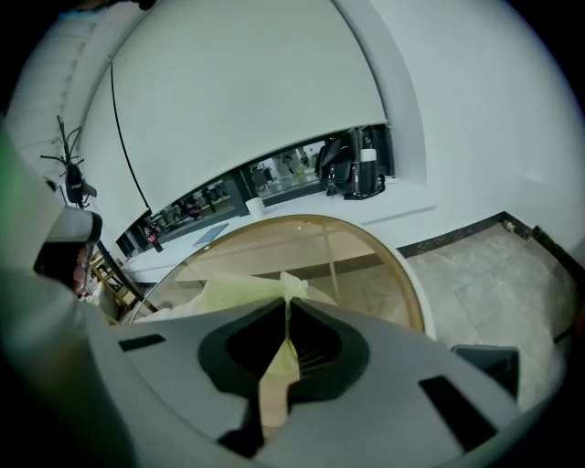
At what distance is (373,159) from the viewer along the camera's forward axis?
17.32 inches

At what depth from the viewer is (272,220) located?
45.4 centimetres

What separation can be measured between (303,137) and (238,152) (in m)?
0.33

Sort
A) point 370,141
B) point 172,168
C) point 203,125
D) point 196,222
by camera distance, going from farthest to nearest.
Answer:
point 196,222 → point 172,168 → point 203,125 → point 370,141

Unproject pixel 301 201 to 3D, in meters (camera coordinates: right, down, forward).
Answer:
(0.054, -0.168, 0.738)

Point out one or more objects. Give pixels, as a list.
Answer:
- yellow paper [240,295]

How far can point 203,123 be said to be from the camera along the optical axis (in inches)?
21.39

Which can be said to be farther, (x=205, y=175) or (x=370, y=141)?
(x=205, y=175)

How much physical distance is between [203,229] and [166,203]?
345 mm

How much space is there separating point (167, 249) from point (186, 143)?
2.673ft

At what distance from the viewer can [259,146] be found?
59.6 cm

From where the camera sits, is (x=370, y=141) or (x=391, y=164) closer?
(x=370, y=141)

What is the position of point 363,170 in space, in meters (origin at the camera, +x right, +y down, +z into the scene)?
(0.272, -0.234, 0.462)

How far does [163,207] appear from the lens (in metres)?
0.81

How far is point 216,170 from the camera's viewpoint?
668mm

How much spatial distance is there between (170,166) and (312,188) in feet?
3.00

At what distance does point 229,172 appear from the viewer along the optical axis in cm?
72.3

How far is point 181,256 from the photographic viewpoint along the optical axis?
67.0 cm
